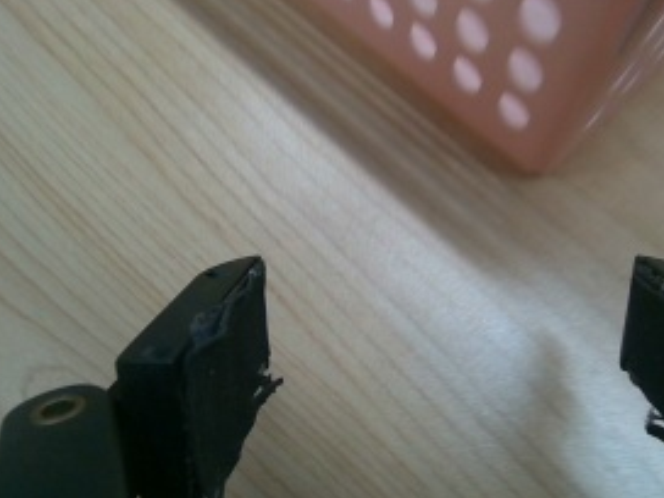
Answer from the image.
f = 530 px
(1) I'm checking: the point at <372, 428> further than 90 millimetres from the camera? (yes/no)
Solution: Yes
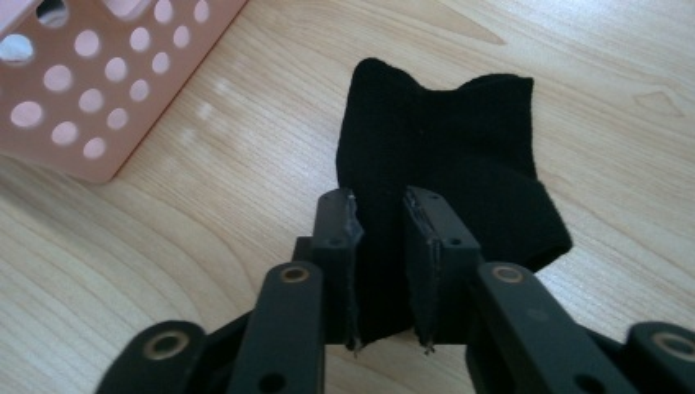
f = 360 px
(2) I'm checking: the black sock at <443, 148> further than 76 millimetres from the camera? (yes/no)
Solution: Yes
